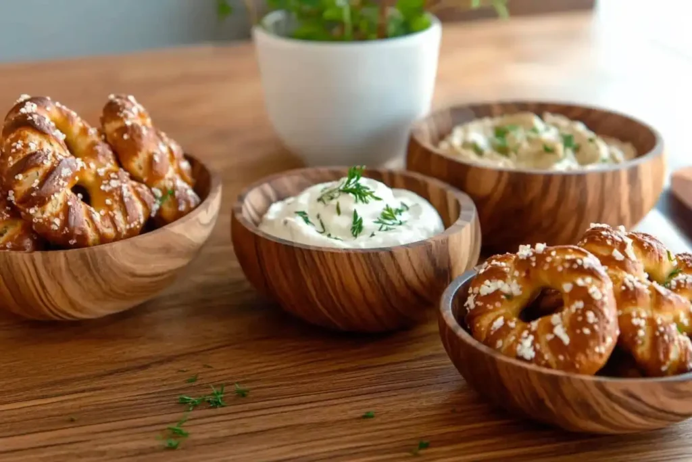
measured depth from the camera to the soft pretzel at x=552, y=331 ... 57.3 cm
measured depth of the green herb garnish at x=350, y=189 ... 67.1 cm
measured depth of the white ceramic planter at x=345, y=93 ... 82.2 cm
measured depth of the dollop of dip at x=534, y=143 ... 76.5 cm
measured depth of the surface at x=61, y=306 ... 63.6 cm
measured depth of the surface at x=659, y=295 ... 58.1 cm
